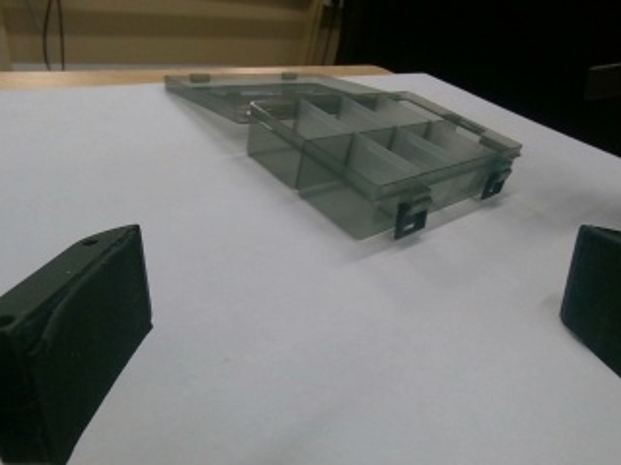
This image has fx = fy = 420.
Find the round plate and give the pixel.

not found

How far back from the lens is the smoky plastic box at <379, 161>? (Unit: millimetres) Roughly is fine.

around 286 mm

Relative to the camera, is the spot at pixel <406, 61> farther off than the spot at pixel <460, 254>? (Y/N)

Y

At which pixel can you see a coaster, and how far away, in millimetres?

no coaster in view

